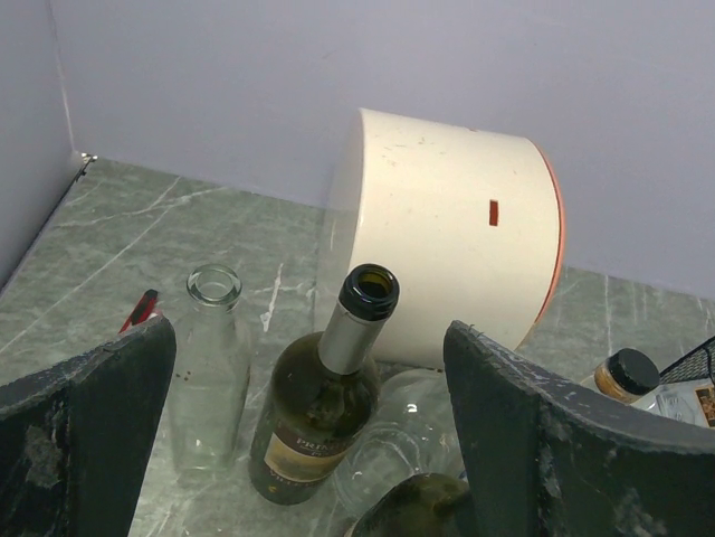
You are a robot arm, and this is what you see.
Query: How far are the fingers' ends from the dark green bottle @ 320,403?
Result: 16 centimeters in a straight line.
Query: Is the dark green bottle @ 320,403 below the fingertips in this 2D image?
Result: Yes.
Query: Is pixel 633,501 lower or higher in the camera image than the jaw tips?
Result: In the camera image, pixel 633,501 appears lower than the jaw tips.
